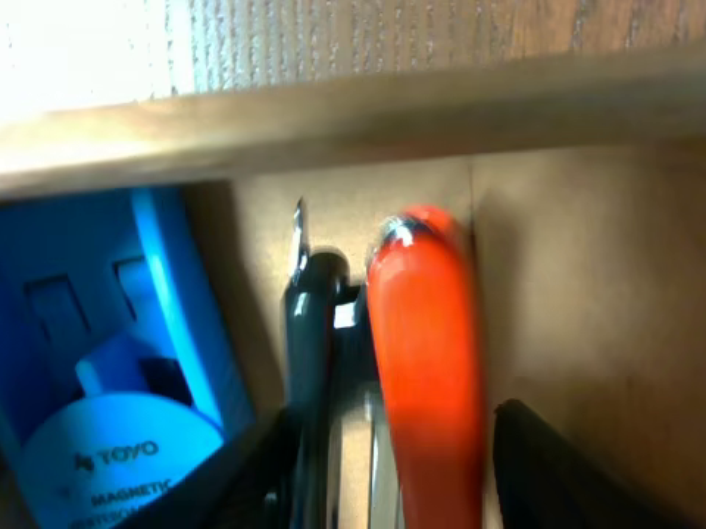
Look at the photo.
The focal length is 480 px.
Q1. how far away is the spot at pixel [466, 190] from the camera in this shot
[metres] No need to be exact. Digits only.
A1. 0.13

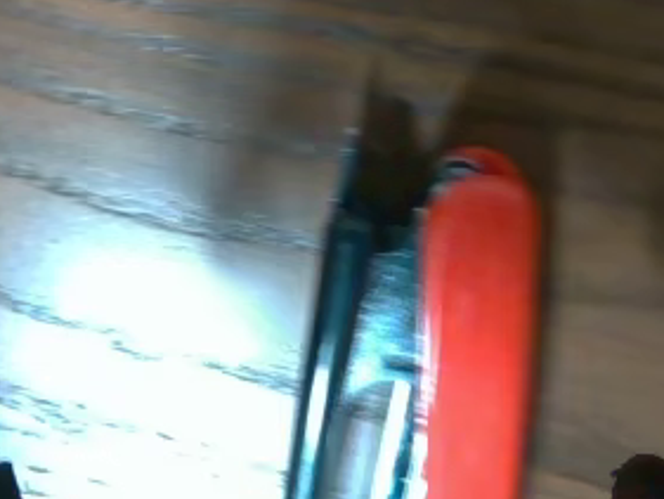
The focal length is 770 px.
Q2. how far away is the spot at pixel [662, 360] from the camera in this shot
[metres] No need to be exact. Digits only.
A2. 0.13

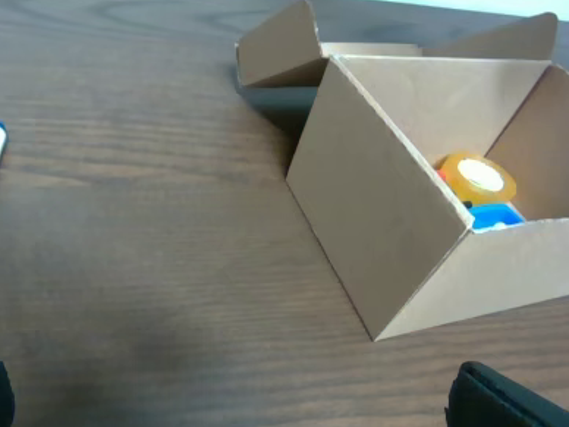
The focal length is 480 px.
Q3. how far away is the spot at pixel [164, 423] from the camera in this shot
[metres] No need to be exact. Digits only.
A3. 0.21

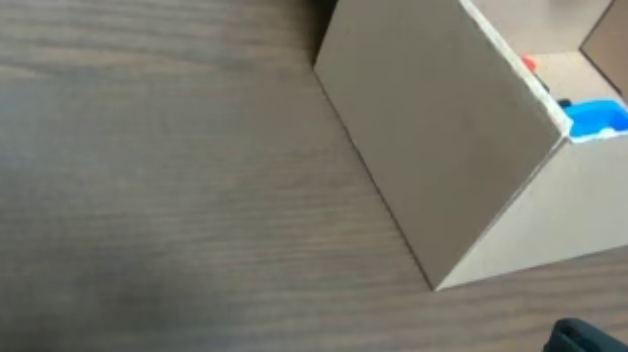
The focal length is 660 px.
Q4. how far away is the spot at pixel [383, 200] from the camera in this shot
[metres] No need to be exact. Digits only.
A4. 0.30

